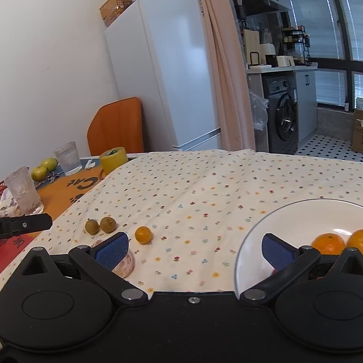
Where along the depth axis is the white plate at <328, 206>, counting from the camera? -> 21.3 cm
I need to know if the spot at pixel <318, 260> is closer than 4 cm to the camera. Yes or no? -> no
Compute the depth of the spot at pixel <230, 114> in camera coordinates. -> 115.5 cm
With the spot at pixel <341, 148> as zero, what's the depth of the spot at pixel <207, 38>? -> -82.4 cm
